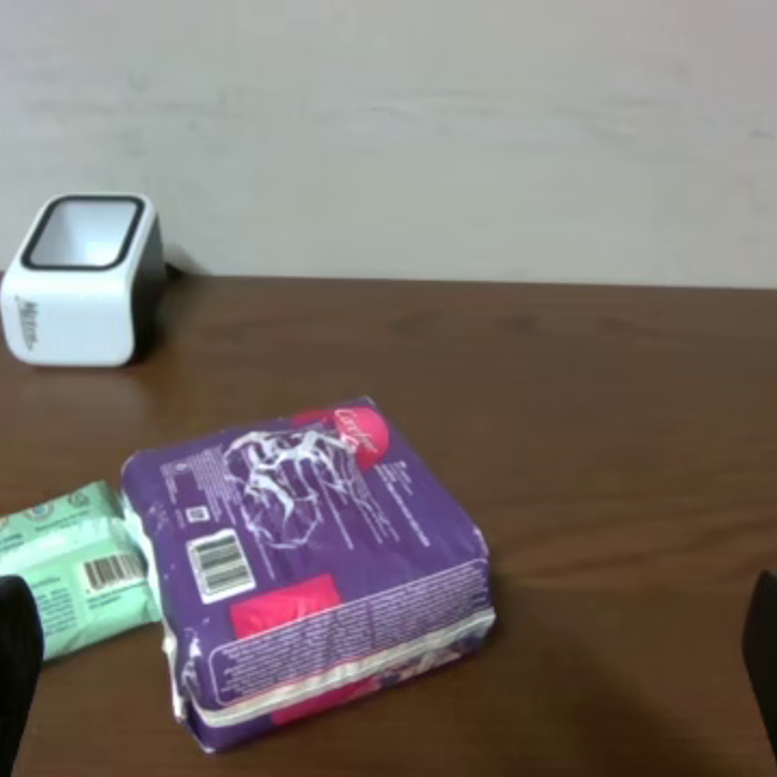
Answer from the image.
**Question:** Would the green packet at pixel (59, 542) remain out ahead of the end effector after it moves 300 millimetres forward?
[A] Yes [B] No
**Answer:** [B]

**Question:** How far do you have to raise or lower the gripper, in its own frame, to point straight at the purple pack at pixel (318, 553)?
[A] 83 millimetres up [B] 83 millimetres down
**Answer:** [B]

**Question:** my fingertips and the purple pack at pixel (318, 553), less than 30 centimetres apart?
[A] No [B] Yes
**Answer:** [B]

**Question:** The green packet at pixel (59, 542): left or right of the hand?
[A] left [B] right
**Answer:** [A]

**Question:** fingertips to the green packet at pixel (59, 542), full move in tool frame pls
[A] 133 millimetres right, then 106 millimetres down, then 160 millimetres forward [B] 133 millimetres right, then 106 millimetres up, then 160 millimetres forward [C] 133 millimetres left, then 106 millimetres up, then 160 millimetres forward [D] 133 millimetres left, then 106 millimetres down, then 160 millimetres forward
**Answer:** [D]

